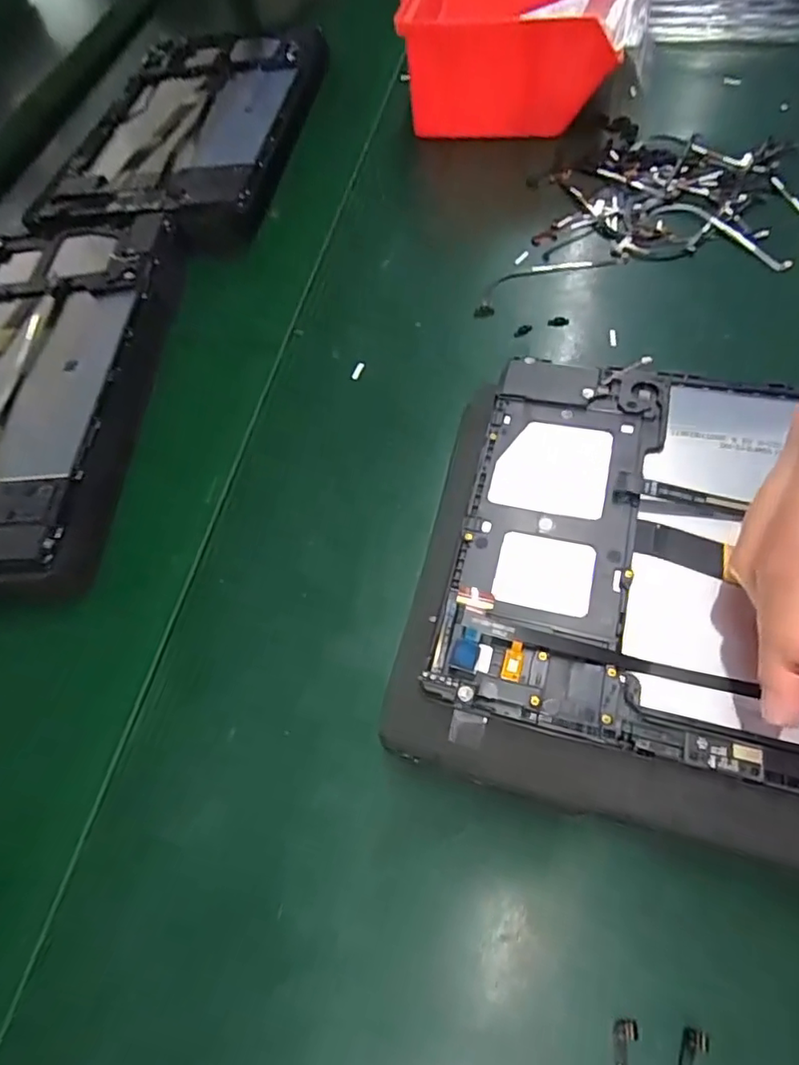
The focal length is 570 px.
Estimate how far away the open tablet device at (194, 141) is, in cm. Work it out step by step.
Edges: (25, 226), (323, 36)
True size: about 25.6 cm
Size in pixels = sqrt((323 - 25)^2 + (226 - 36)^2) = 353 px
Distance from the camera = focal length * true size / size in pixels = 570 * 25.6 / 353 = 41.3 cm
